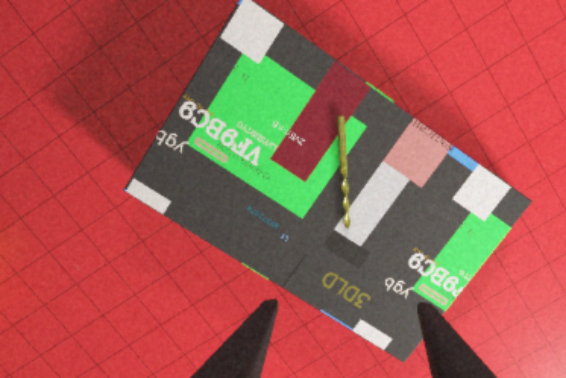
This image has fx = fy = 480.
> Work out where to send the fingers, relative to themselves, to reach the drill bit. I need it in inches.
left by 0.1; up by 1.1; forward by 3.4
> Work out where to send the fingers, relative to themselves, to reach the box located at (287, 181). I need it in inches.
left by 1.2; up by 0.8; forward by 3.5
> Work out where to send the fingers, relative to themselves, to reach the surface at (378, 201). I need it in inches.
right by 0.6; up by 0.4; forward by 3.6
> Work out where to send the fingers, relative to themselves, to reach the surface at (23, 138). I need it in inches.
left by 6.8; up by 1.5; forward by 4.3
